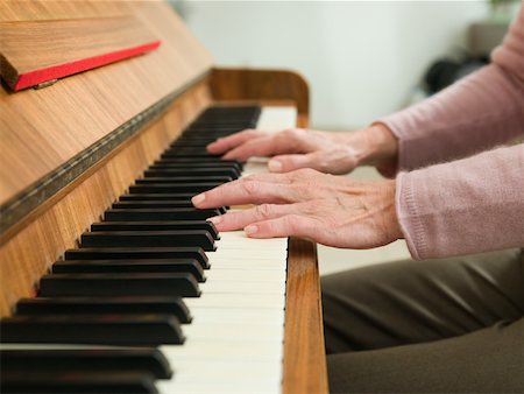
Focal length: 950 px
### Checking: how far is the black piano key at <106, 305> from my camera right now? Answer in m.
0.511 metres

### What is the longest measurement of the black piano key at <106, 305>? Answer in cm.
9.2 centimetres

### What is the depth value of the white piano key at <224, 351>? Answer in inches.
19.3 inches

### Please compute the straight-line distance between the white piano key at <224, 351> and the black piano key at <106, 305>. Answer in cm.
7.0 centimetres

